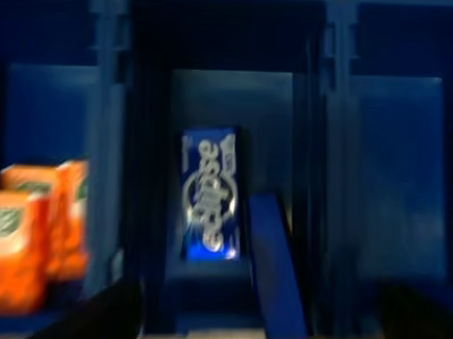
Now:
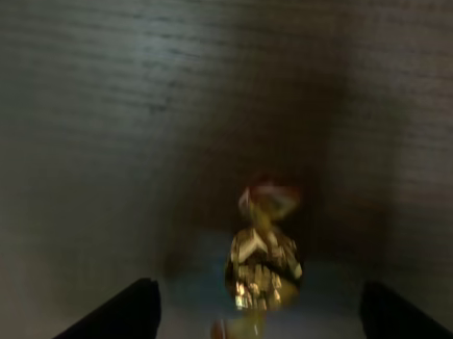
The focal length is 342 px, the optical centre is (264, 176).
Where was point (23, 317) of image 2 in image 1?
out of view
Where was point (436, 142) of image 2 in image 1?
out of view
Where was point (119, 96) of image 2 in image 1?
out of view
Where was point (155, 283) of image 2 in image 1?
on the gripper
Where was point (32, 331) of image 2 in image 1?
out of view
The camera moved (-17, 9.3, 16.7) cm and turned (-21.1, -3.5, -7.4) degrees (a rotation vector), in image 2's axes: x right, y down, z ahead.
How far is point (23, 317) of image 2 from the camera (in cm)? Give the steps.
In image 1: out of view, so can't triangulate
Depth ≈ 10.9 cm
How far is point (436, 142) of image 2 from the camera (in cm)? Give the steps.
In image 1: out of view, so can't triangulate
Depth ≈ 9.2 cm
